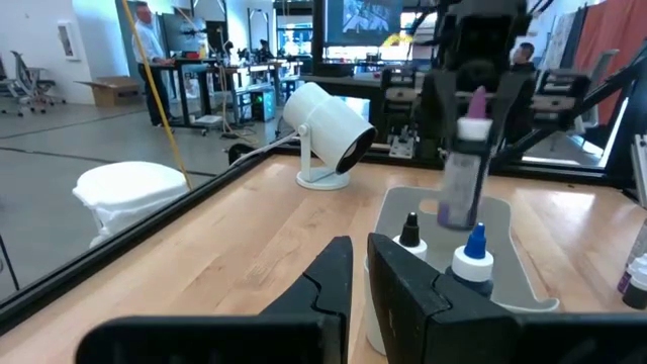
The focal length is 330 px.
Q1. What's the depth to pixel (373, 223) in centimeters? No need to be exact. Don't use digits.
A1. Forty-nine centimetres.

Q2. What's the distance from my viewpoint to pixel (219, 116) in centimeters? No need to be exact. Don't use digits.
A2. Four hundred ten centimetres.

Q3. How far into the scene is pixel (301, 49), counting from the camera in centimeters? No need to be exact. Don't use digits.
A3. Three hundred ninety-two centimetres.

